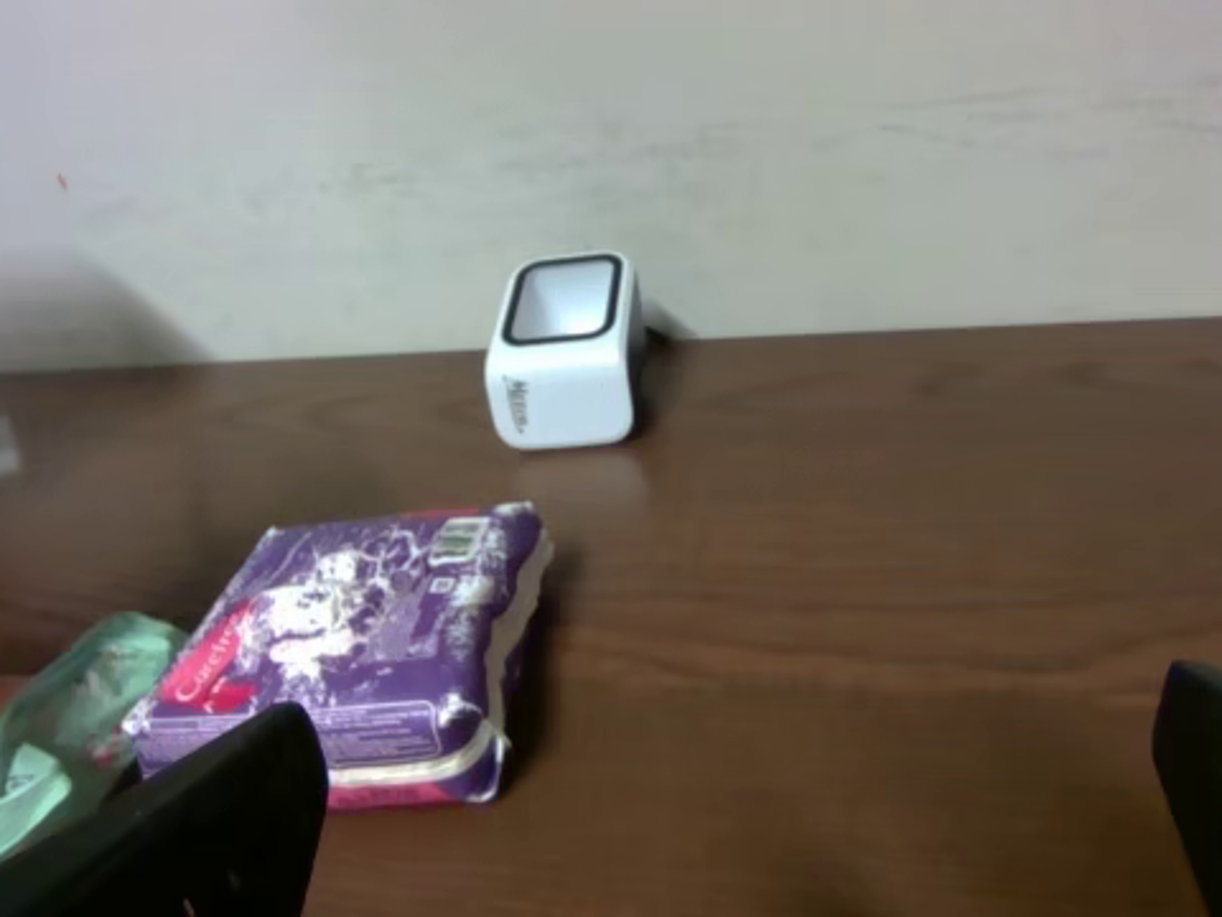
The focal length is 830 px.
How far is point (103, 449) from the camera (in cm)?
60.9
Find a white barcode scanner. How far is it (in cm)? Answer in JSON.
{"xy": [566, 342], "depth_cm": 49.4}
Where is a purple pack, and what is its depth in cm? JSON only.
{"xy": [370, 615], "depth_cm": 30.3}
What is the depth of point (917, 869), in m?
0.255
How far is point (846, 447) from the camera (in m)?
0.474
